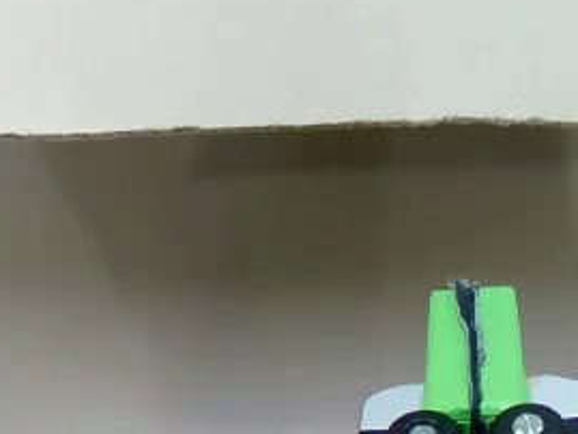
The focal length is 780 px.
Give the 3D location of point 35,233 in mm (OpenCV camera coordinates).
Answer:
(-105, 9, 313)

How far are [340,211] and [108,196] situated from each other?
0.096 m

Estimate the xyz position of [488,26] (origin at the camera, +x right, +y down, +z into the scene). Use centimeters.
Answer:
(5.6, -5.3, 20.9)

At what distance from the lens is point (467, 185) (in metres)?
0.307

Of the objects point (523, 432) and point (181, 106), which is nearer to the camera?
point (523, 432)

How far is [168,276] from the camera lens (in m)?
0.299

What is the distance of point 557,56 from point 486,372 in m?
0.114

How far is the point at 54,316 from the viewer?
11.60 inches

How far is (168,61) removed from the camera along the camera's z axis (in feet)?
0.690

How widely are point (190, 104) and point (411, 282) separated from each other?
12.6 centimetres

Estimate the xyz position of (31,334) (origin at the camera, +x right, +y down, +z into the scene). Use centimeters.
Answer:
(-10.1, 4.7, 29.2)

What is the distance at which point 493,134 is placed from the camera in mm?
318

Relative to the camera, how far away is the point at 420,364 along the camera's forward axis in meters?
0.274

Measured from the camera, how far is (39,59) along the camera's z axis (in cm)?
21.5

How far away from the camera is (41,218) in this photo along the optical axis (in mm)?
316

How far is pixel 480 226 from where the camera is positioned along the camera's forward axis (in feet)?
0.978

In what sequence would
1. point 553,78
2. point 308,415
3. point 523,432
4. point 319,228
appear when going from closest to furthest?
point 523,432
point 553,78
point 308,415
point 319,228

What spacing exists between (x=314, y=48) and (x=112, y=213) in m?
0.140

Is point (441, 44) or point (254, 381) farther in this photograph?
point (254, 381)

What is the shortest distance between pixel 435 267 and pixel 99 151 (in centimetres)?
14.9

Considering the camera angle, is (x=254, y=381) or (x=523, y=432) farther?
(x=254, y=381)

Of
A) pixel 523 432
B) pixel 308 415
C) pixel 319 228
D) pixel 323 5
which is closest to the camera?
pixel 523 432

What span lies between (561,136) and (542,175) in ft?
0.072
